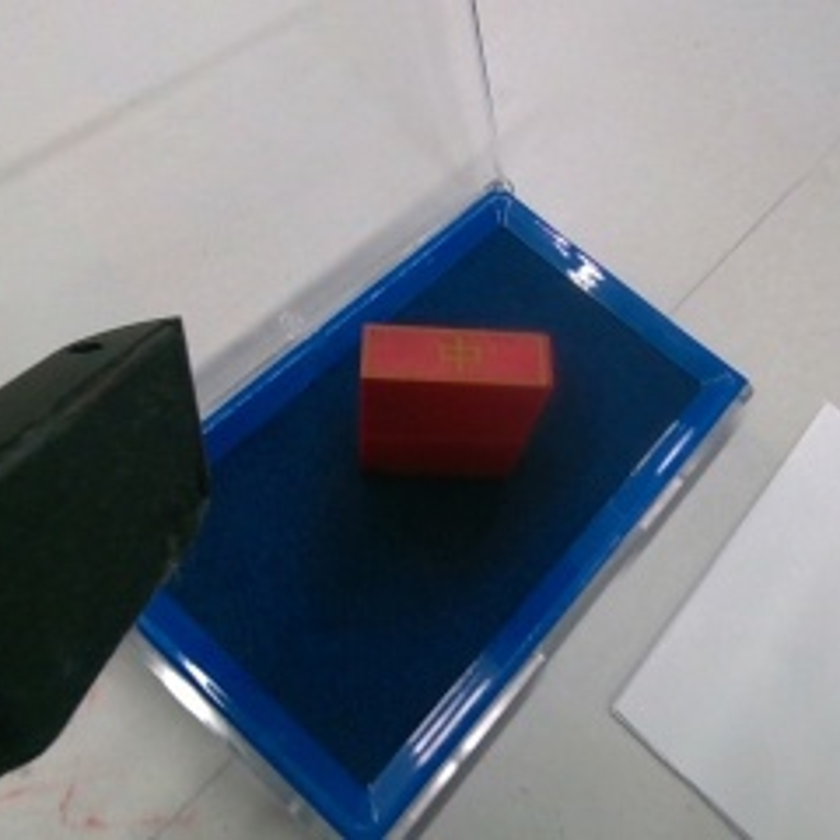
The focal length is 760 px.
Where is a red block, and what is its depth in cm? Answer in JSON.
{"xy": [456, 383], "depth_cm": 12.7}
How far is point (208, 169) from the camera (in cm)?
20.4
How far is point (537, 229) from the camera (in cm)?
19.5
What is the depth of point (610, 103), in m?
0.245
